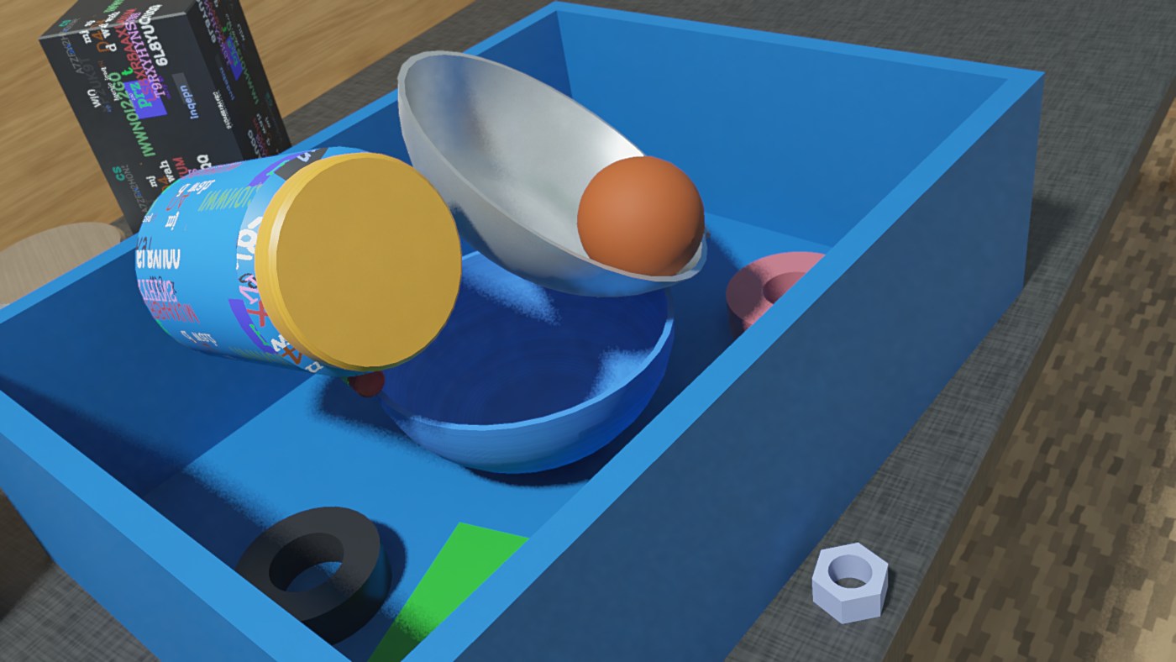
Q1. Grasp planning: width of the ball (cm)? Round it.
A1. 5 centimetres

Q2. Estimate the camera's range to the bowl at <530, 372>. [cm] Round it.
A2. 54 centimetres

